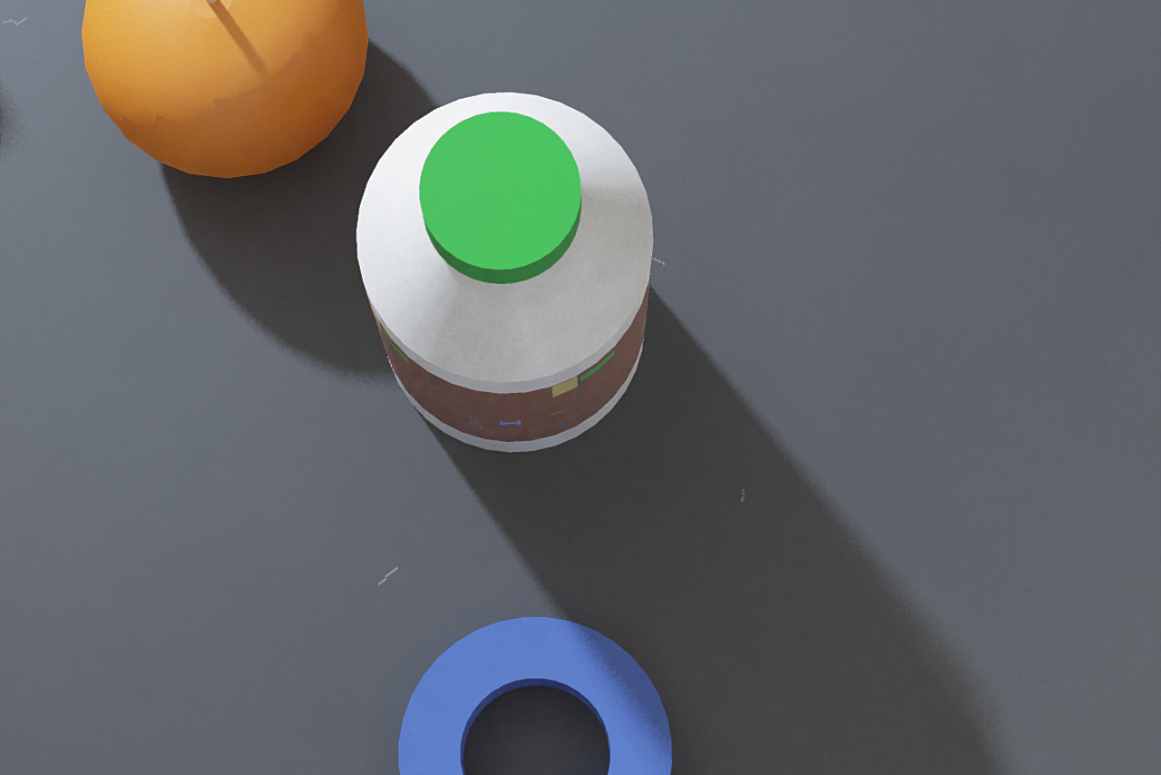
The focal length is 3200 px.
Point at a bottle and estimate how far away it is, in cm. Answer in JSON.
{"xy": [508, 269], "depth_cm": 58.8}
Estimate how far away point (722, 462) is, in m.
0.710
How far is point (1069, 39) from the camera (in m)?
0.726
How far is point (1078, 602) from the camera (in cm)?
70.4
